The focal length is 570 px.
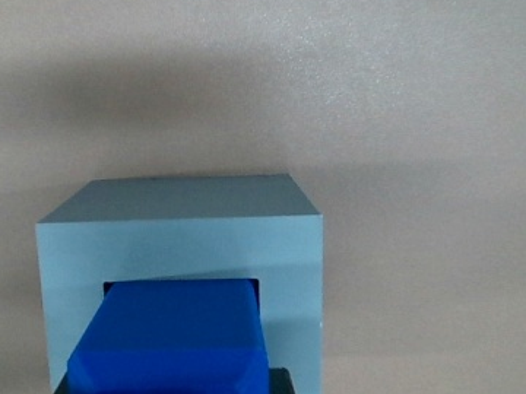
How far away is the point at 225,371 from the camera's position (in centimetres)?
13.0

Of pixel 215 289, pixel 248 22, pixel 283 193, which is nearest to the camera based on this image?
pixel 215 289

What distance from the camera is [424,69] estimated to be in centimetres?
25.0

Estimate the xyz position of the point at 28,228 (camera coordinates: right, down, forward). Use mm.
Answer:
(-108, 14, 250)

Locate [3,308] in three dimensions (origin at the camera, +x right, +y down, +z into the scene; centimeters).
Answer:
(-12.3, 5.3, 25.7)

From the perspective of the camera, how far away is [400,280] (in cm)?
26.9

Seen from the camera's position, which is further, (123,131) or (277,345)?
(123,131)

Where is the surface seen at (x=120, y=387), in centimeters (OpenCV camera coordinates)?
(-3.2, 4.3, 12.6)

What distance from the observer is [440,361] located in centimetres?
28.0

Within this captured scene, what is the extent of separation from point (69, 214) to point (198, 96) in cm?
8.4

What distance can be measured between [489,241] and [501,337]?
0.049 metres

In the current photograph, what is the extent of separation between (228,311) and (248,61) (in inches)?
4.86

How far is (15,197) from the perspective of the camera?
24.7cm

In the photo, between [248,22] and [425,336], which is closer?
[248,22]

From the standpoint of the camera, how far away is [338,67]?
247mm

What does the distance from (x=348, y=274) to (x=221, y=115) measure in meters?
0.095

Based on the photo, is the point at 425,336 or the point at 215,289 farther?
the point at 425,336

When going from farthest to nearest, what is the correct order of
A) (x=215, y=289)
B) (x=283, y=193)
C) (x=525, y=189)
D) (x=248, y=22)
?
1. (x=525, y=189)
2. (x=248, y=22)
3. (x=283, y=193)
4. (x=215, y=289)

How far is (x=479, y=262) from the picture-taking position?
0.270 metres

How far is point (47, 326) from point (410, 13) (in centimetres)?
19.2

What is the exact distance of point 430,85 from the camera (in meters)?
0.251

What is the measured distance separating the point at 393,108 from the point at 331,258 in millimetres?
73

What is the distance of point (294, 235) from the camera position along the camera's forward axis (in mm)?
184
